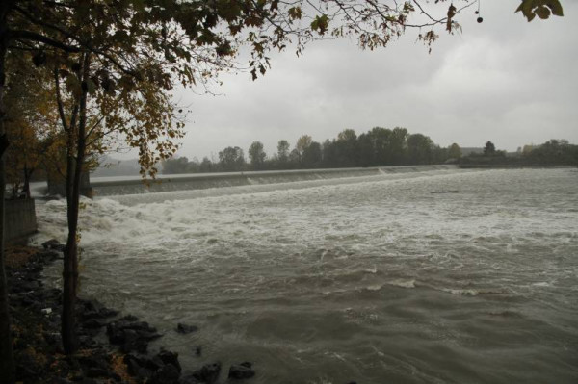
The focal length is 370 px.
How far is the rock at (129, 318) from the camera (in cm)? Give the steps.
Edge pixels: (119, 318), (137, 320)
Actual size ≈ 32.0 cm
Size in pixels = √((137 - 119)² + (320 - 318)²) = 18 px
Depth = focal length × actual size / size in pixels = 370 × 32.0 / 18 = 657.8 cm
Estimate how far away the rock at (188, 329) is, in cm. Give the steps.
Edge pixels: (176, 325), (198, 329)
Actual size ≈ 37.1 cm
Size in pixels = √((198 - 176)² + (329 - 325)²) = 22 px
Depth = focal length × actual size / size in pixels = 370 × 37.1 / 22 = 624.0 cm
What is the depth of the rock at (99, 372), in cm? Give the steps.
Edge pixels: (86, 372), (109, 373)
Actual size ≈ 26.5 cm
Size in pixels = √((109 - 86)² + (373 - 372)²) = 23 px
Depth = focal length × actual size / size in pixels = 370 × 26.5 / 23 = 426.3 cm
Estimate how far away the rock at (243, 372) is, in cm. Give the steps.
Edge pixels: (227, 375), (255, 371)
Actual size ≈ 36.2 cm
Size in pixels = √((255 - 227)² + (375 - 371)²) = 28 px
Depth = focal length × actual size / size in pixels = 370 × 36.2 / 28 = 478.4 cm
